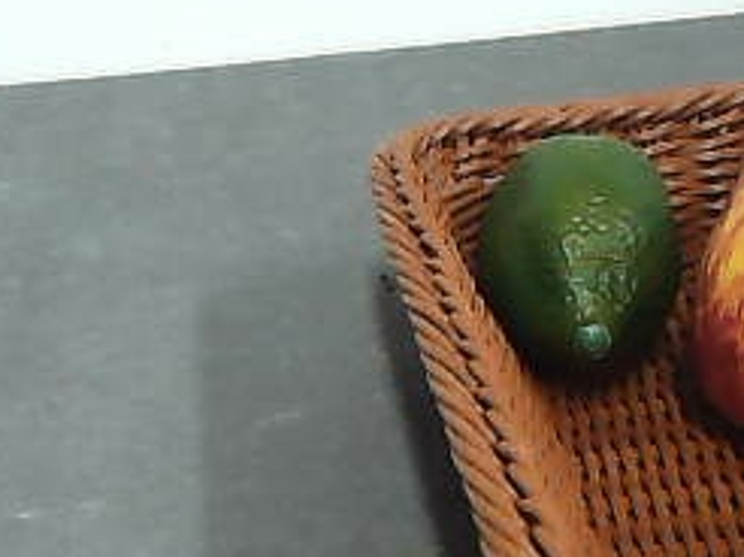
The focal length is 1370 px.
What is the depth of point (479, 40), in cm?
70.7
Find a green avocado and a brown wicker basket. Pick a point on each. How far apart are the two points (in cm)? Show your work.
Green avocado: pixel (576, 240), depth: about 36.1 cm
Brown wicker basket: pixel (636, 528), depth: about 32.9 cm
Offset in the image plane: about 7.5 cm
Depth offset = 36.1 - 32.9 = 3.2 cm
Total distance = sqrt(offset in the image plane^2 + depth offset^2) = sqrt(7.5^2 + 3.2^2) = 8.2 cm
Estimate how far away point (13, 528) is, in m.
0.37
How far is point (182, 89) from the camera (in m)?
0.68
